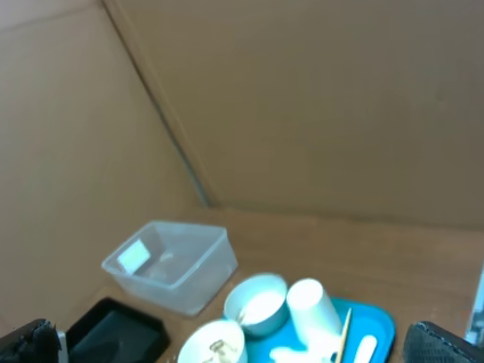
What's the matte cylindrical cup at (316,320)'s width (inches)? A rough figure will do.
3 inches.
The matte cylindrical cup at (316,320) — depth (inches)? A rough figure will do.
22 inches.
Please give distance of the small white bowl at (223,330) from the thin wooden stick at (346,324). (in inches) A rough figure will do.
8 inches.
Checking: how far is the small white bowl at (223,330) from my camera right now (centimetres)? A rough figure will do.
65 centimetres.
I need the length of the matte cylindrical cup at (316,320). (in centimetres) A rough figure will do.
11 centimetres.
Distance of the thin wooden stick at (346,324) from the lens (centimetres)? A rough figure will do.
57 centimetres.
